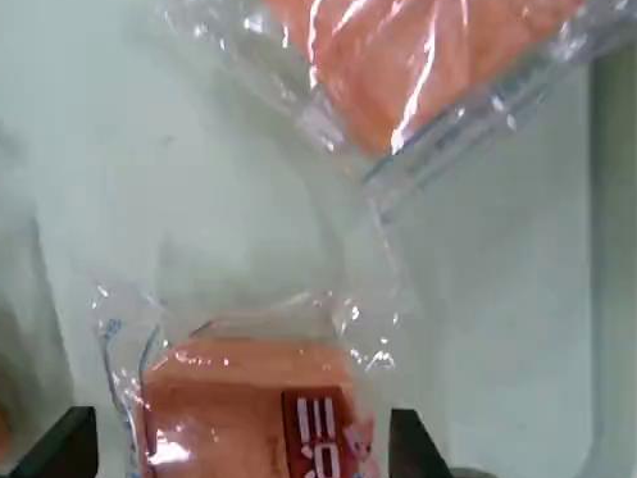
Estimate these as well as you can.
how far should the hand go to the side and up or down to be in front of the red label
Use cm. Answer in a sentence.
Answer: You'd go 2.4 cm right and 1.3 cm down.
